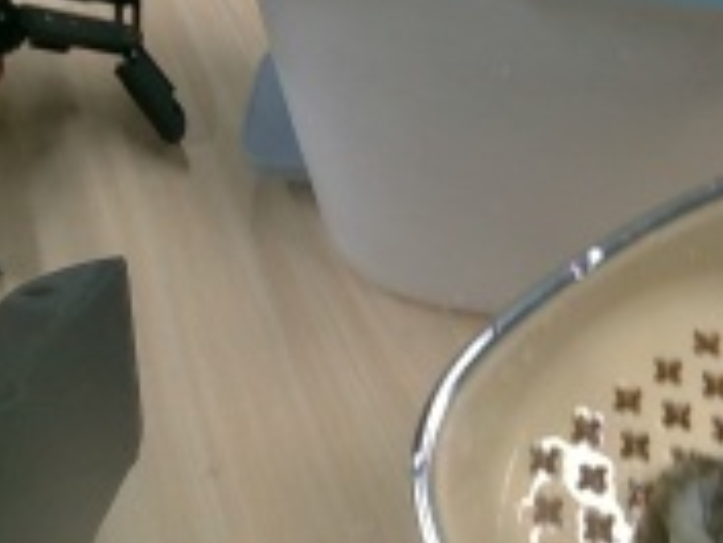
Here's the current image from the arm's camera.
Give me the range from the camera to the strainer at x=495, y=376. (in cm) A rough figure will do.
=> 19 cm.
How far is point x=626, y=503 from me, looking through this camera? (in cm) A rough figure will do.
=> 19 cm.
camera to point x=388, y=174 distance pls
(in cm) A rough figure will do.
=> 28 cm.
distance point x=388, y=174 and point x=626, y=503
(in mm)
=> 128 mm.
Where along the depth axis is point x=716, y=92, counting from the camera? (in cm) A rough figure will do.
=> 22 cm.
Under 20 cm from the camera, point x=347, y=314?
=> No.
